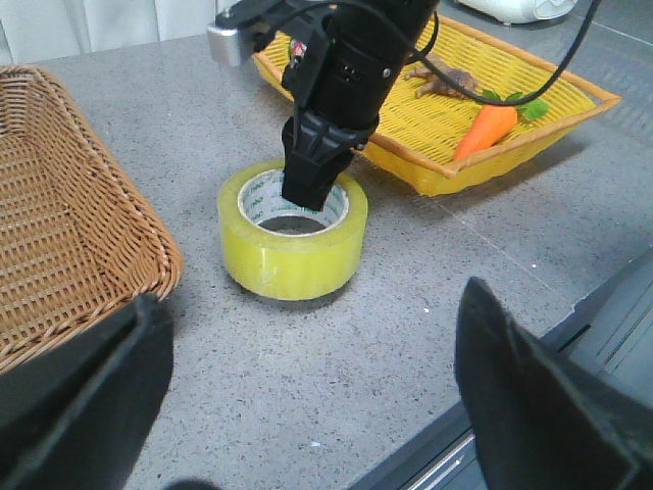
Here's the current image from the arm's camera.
The z-distance from the camera to the spot at <404, 289> is 40.7 cm.
From where the picture was taken, the spot at <14, 20> is about 59.9 cm away.
From where the picture was taken, the spot at <333, 467> is about 29.8 cm away.
